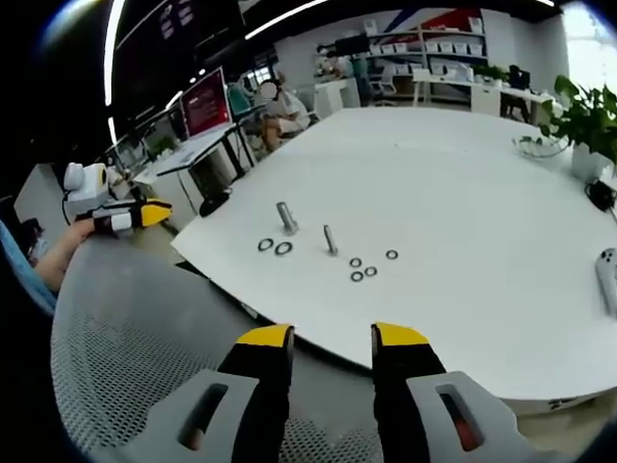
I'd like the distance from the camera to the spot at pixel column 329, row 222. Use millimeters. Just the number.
431
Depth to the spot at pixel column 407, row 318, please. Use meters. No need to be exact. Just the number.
0.24
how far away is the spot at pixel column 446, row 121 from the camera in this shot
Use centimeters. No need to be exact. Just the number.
71
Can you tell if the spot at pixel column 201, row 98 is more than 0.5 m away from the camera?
yes
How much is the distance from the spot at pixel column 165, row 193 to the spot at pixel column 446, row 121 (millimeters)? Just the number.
2356
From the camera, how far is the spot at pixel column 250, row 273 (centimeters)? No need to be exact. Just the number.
39
